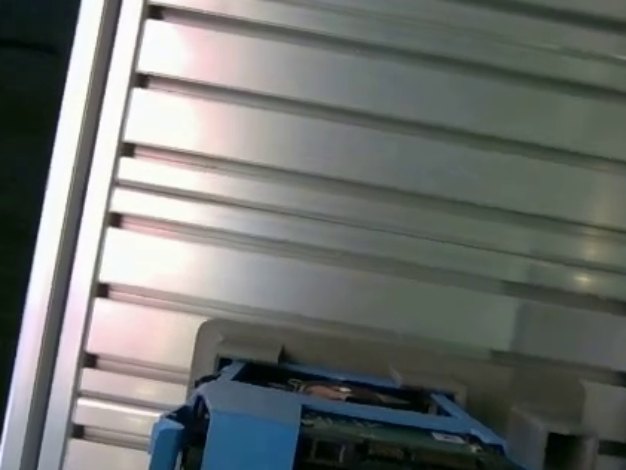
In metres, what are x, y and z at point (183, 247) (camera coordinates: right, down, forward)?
(-0.072, 0.007, 0.330)

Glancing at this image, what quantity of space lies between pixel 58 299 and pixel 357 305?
16.7cm

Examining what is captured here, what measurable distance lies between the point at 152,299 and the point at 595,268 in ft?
0.827

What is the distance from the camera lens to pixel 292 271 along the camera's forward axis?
32.9cm

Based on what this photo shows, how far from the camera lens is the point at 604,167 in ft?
1.100

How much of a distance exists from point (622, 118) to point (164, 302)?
0.922ft

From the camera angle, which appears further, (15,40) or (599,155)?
(15,40)

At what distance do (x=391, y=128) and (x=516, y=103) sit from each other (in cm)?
7.3

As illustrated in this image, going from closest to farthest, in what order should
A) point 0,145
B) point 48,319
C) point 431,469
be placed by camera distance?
1. point 431,469
2. point 48,319
3. point 0,145

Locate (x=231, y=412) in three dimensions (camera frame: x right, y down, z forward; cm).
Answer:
(-2.4, 5.2, 16.8)

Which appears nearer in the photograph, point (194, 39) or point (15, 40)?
point (194, 39)

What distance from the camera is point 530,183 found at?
0.332 m

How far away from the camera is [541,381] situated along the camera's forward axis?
0.321 m

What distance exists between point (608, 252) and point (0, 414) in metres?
1.169

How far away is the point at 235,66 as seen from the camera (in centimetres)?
33.8

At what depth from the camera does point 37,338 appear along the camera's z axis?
0.325 metres

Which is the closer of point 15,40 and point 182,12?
point 182,12

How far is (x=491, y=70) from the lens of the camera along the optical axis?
13.29 inches

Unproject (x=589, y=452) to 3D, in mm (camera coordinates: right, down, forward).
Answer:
(135, 107, 277)

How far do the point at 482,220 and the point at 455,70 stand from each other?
3.42 inches

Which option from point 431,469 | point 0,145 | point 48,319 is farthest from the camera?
point 0,145

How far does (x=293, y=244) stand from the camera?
0.331 m

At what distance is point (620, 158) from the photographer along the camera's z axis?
1.096 feet
